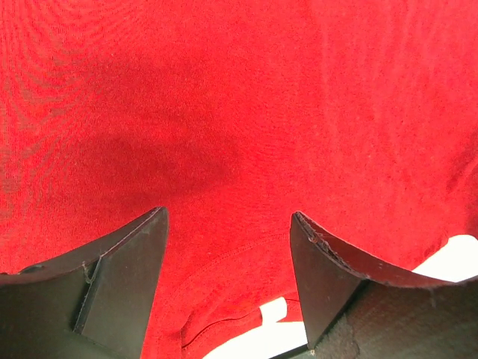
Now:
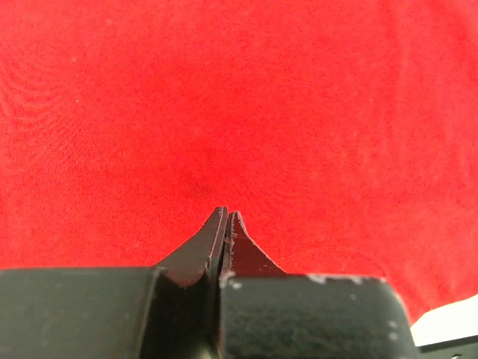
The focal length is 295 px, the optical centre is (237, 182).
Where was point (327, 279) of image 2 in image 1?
on the gripper
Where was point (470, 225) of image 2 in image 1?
[415, 194]
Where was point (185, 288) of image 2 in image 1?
on the gripper
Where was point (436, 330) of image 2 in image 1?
hidden
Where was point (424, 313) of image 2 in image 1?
hidden
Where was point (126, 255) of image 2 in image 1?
hidden
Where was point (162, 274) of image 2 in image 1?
on the gripper
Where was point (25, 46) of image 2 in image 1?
out of view
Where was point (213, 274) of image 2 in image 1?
on the gripper
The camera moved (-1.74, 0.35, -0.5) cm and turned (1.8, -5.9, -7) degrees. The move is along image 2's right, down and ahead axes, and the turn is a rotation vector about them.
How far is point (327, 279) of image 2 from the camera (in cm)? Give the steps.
Match in image 1: it moves with the camera, so can't triangulate
Depth by eye ≈ 3.3 cm
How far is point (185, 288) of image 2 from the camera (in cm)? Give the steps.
Match in image 1: it moves with the camera, so can't triangulate
Depth by eye ≈ 4.1 cm
